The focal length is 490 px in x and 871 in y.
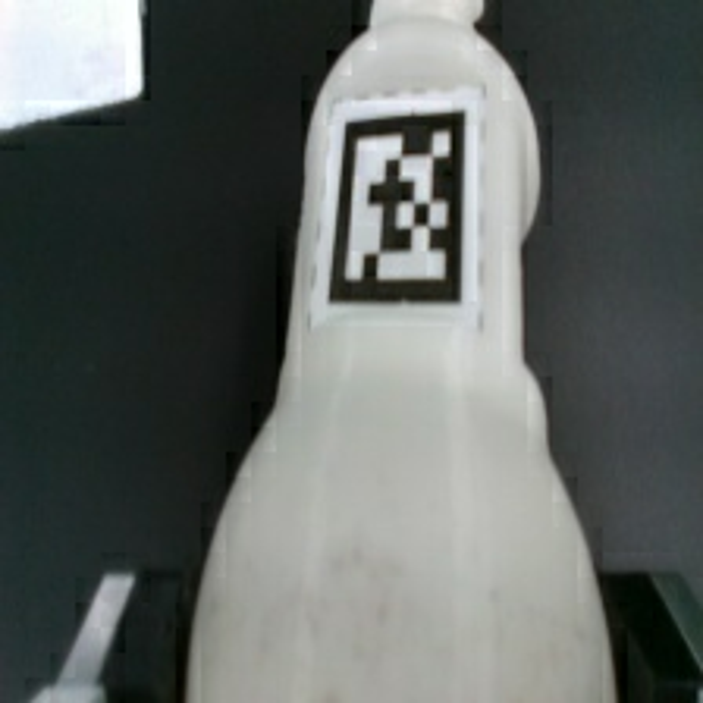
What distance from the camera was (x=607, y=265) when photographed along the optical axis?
128 millimetres

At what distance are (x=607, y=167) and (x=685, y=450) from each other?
45 millimetres

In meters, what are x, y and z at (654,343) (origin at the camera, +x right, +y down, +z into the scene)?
(0.075, 0.000, 0.125)

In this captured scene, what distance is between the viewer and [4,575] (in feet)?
0.386

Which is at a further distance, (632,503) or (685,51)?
(685,51)

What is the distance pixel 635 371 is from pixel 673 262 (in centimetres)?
2.1

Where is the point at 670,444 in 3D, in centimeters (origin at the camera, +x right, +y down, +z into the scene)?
(7.6, 1.3, 12.0)

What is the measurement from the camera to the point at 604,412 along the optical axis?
0.121 metres

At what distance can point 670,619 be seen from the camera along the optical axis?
0.073 m

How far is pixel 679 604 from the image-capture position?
75mm

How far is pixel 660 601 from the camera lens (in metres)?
0.075

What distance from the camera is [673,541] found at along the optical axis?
11.6 centimetres

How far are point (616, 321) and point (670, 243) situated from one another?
0.020m

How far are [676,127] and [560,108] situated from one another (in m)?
0.032

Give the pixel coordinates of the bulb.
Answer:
[393,472]

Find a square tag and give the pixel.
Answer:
[403, 196]

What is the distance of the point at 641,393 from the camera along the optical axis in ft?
0.401
